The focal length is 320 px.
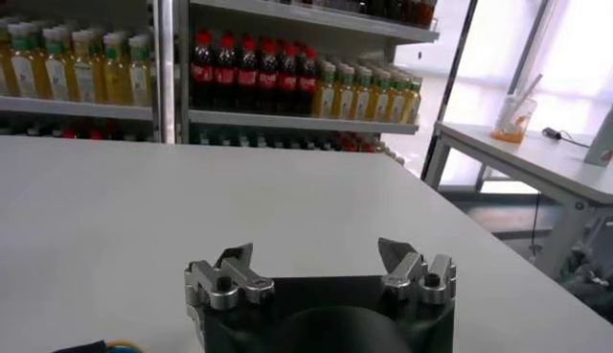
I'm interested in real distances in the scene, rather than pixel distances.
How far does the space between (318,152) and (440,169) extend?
2.344ft

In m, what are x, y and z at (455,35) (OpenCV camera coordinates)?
(0.802, -0.801, 1.741)

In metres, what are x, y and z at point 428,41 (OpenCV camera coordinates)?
(0.453, -0.529, 1.207)

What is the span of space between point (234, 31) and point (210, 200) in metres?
1.087

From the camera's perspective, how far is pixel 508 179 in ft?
8.329

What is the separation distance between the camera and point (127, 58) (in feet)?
3.236

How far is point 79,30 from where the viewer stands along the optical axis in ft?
3.300

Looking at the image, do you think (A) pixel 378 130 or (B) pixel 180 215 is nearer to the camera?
(B) pixel 180 215

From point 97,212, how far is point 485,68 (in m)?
2.263

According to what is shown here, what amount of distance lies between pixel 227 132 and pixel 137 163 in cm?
86.0

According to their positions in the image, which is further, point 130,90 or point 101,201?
point 130,90

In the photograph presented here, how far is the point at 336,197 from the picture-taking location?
0.477m

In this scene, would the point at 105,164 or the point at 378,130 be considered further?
the point at 378,130

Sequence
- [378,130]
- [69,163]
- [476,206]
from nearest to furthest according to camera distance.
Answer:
[69,163]
[378,130]
[476,206]

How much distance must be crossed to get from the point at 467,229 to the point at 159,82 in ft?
2.799

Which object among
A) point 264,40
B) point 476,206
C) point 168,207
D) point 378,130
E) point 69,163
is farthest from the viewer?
point 476,206

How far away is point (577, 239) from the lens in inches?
28.87

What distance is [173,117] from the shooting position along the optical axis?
0.935m

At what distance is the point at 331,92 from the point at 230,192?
2.677 ft

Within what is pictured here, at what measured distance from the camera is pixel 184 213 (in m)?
0.381

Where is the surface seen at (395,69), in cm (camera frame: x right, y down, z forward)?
(34.7, -45.2, 129.5)

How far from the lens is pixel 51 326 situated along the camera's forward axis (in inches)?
8.90

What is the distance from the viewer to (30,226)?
0.317 meters
